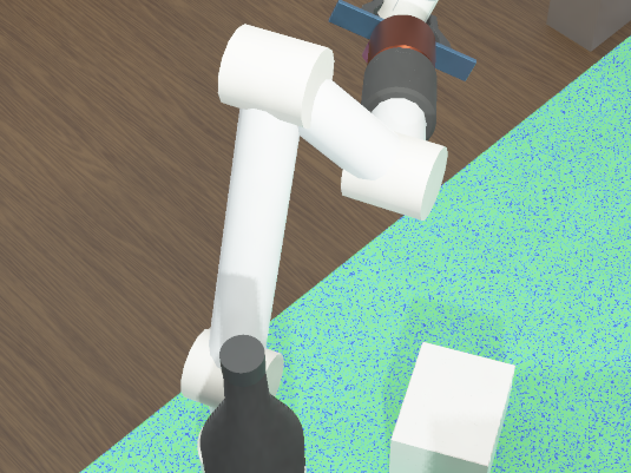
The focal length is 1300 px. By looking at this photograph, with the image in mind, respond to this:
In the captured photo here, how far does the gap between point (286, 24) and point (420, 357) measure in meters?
1.702

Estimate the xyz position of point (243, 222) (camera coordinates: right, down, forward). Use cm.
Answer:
(-5.2, -1.0, 94.0)

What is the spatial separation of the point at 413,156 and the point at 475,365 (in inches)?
9.84

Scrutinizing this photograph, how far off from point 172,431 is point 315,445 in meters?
0.129

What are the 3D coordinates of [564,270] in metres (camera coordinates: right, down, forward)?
(0.242, 0.033, 1.261)

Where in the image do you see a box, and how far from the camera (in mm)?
(451, 422), 1079 mm

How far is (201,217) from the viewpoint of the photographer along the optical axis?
7.889ft

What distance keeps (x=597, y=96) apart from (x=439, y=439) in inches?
19.87

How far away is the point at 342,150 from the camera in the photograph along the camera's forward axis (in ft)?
3.038

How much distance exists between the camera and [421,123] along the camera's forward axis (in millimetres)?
1003

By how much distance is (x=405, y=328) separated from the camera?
122.3 centimetres

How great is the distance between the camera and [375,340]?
3.986ft

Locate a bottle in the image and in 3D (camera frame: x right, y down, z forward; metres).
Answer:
(254, 448), at (-0.043, 0.148, 0.902)

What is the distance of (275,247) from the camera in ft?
3.139

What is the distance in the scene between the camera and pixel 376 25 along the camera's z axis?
3.687ft

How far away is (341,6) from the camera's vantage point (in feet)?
3.661
